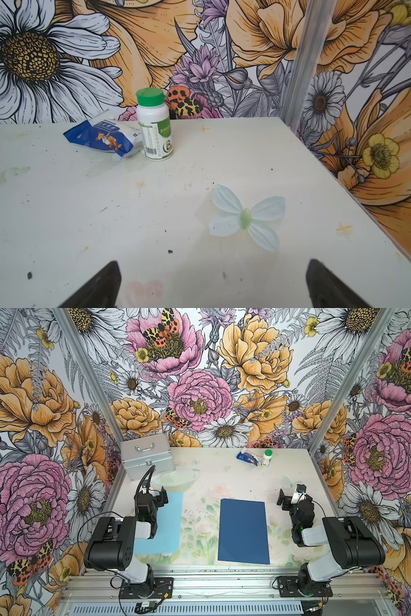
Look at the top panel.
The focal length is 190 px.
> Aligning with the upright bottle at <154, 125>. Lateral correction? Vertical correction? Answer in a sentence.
To point right at the upright bottle at <154, 125>, I need to shift 9.4 cm to the left and 0.5 cm up.
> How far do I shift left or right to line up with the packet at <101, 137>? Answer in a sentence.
The left-right offset of the packet at <101, 137> with respect to the end effector is 19.5 cm to the left.
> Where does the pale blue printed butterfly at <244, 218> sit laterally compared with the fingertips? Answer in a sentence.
The side-to-side move that centers the gripper on the pale blue printed butterfly at <244, 218> is 4.0 cm to the right.
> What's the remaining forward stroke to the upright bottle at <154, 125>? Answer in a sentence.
The remaining forward travel before the fingers are even with the upright bottle at <154, 125> is 21.9 cm.
